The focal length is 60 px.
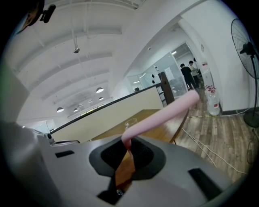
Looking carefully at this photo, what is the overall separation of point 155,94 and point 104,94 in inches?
190.31

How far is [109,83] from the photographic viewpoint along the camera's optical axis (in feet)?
16.096

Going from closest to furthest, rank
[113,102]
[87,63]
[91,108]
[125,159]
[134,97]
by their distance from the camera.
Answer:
[125,159] → [113,102] → [134,97] → [87,63] → [91,108]

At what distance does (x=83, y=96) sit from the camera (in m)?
4.414

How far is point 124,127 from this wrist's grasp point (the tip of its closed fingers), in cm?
50.0

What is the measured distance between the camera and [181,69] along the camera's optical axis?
216.4 cm

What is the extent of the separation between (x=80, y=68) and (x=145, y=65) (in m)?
3.837

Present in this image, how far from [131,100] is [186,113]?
2.089 ft

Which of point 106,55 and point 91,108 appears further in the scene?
point 91,108

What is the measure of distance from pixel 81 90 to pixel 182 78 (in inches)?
251.87

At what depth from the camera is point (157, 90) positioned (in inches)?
43.42

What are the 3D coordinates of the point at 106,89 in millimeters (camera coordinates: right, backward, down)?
(-2054, -5081, -1220)

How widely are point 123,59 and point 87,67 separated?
2.135 m

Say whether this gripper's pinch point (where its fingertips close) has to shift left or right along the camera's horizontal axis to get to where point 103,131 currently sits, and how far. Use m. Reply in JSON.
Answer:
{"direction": "left", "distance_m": 0.304}

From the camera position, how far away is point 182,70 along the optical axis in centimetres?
214.4

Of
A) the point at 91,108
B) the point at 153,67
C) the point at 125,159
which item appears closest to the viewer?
the point at 125,159

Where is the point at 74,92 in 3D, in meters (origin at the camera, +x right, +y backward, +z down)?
(-4.134, -3.553, -0.821)

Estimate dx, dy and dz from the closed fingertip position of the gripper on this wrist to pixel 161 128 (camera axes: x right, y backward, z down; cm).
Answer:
(18.7, -20.9, 9.1)

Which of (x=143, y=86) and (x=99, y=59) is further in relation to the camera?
(x=143, y=86)

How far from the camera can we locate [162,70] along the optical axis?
2924mm

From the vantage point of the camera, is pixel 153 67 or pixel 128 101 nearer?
pixel 128 101

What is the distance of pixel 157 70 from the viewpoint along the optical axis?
1.364m

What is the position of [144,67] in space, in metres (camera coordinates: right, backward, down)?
(0.931, -3.724, -2.417)

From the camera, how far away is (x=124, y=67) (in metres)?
2.453

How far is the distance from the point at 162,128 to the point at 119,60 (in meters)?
3.164

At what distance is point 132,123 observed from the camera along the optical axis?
0.362 meters

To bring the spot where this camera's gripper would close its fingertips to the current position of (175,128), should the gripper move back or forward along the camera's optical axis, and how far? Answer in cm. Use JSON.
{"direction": "forward", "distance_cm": 15.5}
